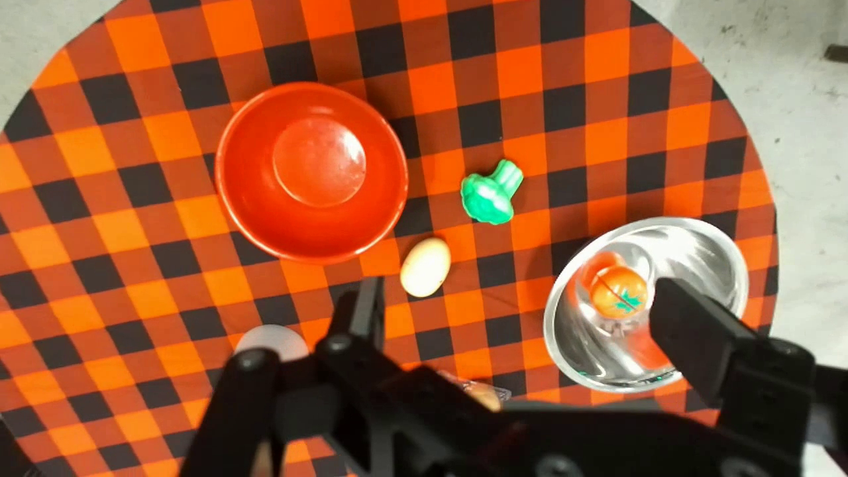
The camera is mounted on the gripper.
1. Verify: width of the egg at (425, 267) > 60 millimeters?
no
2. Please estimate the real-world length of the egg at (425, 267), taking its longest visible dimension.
63 millimeters
